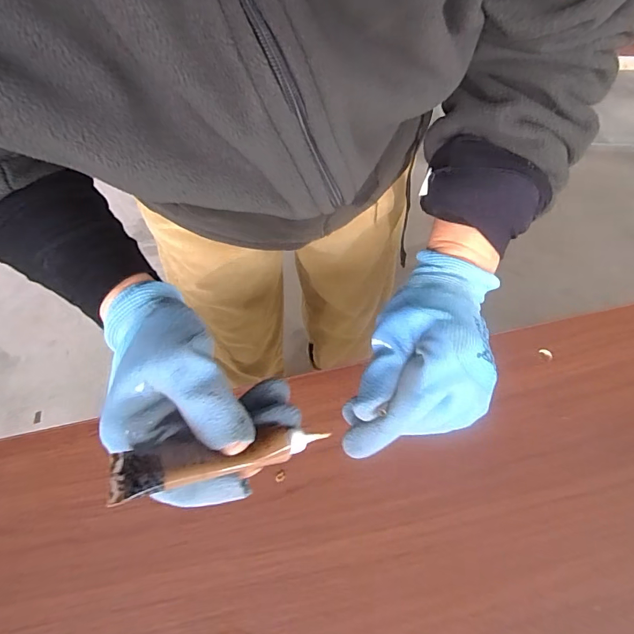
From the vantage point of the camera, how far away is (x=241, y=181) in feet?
0.786

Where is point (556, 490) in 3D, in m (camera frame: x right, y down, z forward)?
(0.189, 0.134, 0.347)

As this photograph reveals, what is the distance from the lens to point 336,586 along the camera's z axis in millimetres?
321

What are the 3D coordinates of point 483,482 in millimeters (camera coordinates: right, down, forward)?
(131, 128, 346)

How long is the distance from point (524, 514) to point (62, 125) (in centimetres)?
39.1

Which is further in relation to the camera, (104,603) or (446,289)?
(104,603)

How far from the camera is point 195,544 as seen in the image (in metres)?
0.338

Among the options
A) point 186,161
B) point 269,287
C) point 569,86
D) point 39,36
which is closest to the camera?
point 39,36

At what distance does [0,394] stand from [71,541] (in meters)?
1.231

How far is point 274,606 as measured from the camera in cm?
31.5

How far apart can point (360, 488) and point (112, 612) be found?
7.69 inches

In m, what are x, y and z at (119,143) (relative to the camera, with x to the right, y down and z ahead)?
(-0.094, -0.084, 0.198)

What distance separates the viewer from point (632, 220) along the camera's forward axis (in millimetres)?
1595

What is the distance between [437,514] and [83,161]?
0.335m

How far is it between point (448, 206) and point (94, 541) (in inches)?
14.61

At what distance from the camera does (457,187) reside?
300 millimetres

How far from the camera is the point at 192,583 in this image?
32.5 centimetres

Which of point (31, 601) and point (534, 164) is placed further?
point (31, 601)

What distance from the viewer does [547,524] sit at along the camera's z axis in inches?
13.22

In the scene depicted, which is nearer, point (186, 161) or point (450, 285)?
point (186, 161)

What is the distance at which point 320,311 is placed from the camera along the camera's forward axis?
0.880 metres

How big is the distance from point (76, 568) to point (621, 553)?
40.5cm

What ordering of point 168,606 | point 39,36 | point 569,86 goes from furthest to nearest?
point 168,606 > point 569,86 > point 39,36
